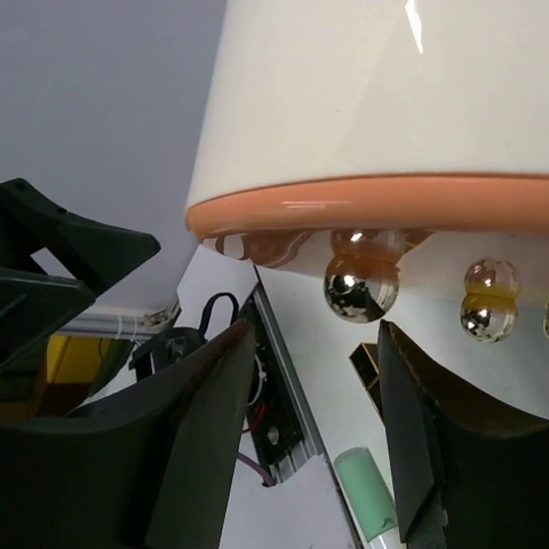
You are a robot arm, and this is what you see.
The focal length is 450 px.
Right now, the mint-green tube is 275 mm from the gripper tips.
